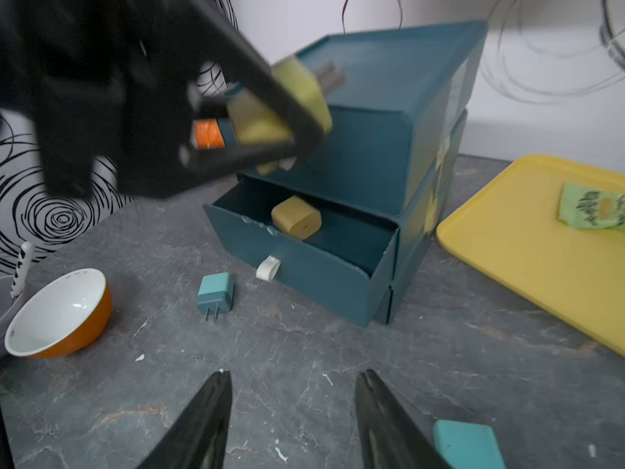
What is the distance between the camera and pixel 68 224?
54.7 cm

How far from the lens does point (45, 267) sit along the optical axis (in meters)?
0.457

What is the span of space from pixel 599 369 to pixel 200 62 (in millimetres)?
377

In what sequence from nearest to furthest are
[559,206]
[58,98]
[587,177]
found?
[58,98], [559,206], [587,177]

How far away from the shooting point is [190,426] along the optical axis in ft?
0.213

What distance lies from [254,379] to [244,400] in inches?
0.81

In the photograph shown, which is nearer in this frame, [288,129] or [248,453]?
[288,129]

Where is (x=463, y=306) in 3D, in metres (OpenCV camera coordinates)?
(0.169, 0.076, 0.310)

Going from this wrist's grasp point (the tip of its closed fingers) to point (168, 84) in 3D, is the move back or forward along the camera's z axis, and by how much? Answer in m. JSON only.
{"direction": "back", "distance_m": 0.021}

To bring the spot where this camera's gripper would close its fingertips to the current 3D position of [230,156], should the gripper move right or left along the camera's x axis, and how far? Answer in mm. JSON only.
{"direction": "left", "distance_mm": 28}

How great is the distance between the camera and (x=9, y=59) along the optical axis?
2.69 inches

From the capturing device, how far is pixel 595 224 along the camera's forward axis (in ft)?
1.164

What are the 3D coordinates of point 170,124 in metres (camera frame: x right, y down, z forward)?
(-0.047, -0.034, 0.082)

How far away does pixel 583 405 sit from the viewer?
9.42 inches

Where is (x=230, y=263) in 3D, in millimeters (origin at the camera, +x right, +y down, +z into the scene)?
(-130, 42, 402)

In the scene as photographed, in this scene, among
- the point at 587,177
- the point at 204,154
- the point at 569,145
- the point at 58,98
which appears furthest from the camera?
the point at 569,145

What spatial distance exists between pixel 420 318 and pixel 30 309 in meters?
0.498

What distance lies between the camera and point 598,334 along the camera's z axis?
0.873 ft

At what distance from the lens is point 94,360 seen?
316 millimetres

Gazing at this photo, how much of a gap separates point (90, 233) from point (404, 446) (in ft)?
2.176

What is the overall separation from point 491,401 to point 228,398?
0.854 ft

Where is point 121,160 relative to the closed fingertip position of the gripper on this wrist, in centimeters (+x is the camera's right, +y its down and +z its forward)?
(-5.6, -7.3, -1.4)

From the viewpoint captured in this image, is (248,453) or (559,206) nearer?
(248,453)

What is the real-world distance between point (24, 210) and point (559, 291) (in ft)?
2.858

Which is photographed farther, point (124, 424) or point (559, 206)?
point (559, 206)

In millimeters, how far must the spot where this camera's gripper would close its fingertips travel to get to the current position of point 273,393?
205

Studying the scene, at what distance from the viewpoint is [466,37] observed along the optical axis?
0.236m
